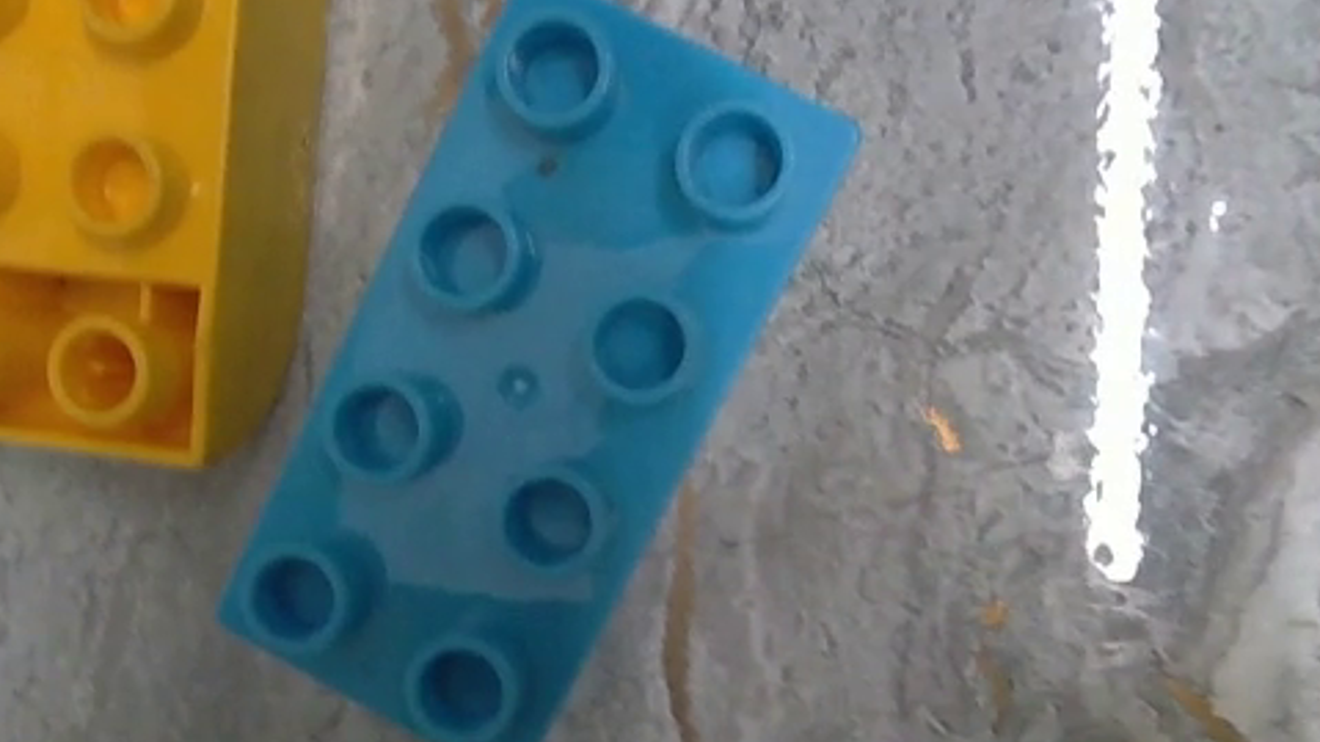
I'd like the distance from the camera to the orange lego at (103, 114). Report lengths in mm. Format: JSON
Answer:
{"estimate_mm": 93}
Jaw opening for the blue lego at (538, 368)? Report lengths in mm. Format: JSON
Answer:
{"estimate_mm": 31}
How far does the blue lego at (538, 368) sit from the orange lego at (103, 114)? Report lengths in mm. Format: JSON
Answer:
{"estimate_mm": 44}
What's the distance to the blue lego at (538, 368) from the camera position? Report lengths in mm. Format: JSON
Answer:
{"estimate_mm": 91}
